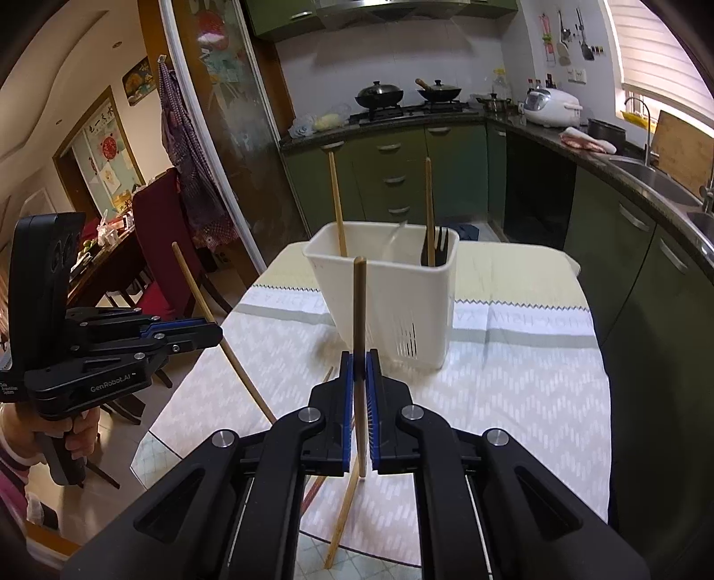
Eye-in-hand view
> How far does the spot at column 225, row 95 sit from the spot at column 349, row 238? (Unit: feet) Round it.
Roughly 4ft.
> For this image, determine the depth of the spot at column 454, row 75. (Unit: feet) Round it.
Depth: 5ft.
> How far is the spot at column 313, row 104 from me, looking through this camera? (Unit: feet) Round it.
6ft, roughly.
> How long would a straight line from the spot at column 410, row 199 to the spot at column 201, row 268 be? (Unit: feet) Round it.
Best guess: 4ft.
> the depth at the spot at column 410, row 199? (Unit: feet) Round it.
6ft.
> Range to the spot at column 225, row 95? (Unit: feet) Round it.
3ft from the camera.
